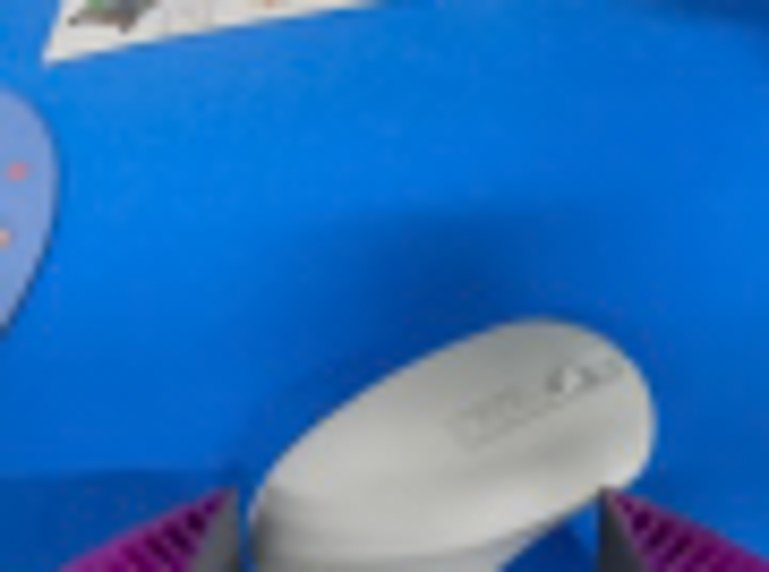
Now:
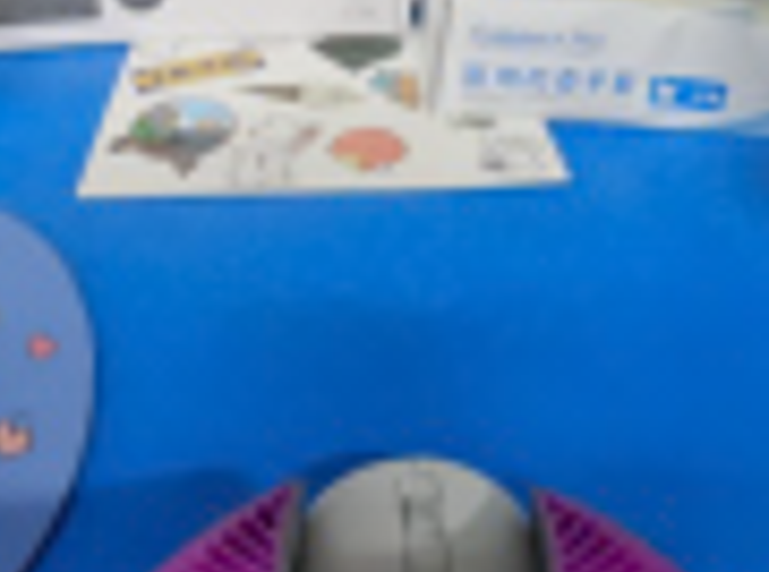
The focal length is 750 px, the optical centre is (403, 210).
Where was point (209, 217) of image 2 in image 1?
[146, 59]
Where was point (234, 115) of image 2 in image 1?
out of view
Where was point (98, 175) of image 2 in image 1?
[60, 43]
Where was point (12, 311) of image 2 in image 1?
out of view
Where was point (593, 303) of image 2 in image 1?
[455, 80]
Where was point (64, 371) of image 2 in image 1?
[35, 184]
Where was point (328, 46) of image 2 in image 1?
out of view
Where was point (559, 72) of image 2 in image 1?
out of view
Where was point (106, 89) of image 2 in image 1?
out of view
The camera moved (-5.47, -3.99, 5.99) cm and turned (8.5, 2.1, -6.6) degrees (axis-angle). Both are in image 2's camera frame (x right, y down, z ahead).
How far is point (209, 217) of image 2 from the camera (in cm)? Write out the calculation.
Match in image 1: (146, 59)
Lens distortion: too large to triangulate
Estimated depth ≈ 28.8 cm
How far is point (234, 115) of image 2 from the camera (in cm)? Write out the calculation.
Match in image 1: out of view, so can't triangulate
Estimated depth ≈ 33.9 cm
